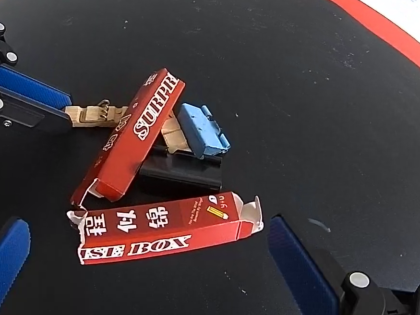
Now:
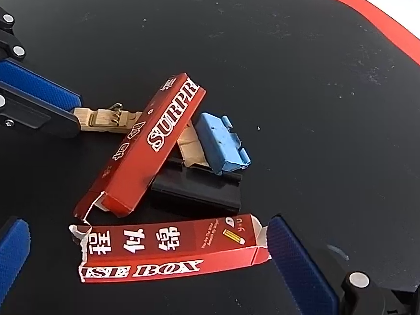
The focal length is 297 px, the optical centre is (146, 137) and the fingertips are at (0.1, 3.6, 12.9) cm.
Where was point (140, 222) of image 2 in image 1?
[131, 204]
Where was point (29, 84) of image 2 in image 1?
[22, 86]
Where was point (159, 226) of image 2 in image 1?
[148, 207]
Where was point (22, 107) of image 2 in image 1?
[18, 108]
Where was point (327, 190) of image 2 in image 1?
[305, 169]
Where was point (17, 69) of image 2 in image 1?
[11, 73]
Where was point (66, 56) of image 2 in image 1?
[54, 59]
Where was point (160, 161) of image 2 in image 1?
[146, 148]
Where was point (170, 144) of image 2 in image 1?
[154, 133]
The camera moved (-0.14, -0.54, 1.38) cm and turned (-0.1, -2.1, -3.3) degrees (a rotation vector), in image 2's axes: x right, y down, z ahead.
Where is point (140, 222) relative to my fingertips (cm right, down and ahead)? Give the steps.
Match in image 1: (131, 204)
Lens distortion: too large to triangulate
Depth by eye ≈ 13.6 cm
Right of the camera = (x − centre x) × depth ÷ focal length = (140 − 146) × 13.6 ÷ 297 = -0.3 cm
Down from the camera = (y − centre y) × depth ÷ focal length = (222 − 137) × 13.6 ÷ 297 = 3.9 cm
Offset = (right, down, depth) − fingertips = (-0.3, 3.9, 13.6) − (0.1, 3.6, 12.9) = (-0.4, 0.3, 0.7) cm
Is that point where the fingertips would close? maybe
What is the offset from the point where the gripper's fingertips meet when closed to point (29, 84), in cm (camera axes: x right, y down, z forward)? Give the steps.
Match in image 1: (22, 86)
Lens distortion: too large to triangulate
Depth by eye ≈ 14.8 cm
Right of the camera ≈ -6.2 cm
Down from the camera ≈ -2.8 cm
Offset = (right, down, depth) − fingertips = (-6.2, -2.8, 14.8) − (0.1, 3.6, 12.9) = (-6.3, -6.4, 1.9) cm
Is that point where the fingertips would close? no
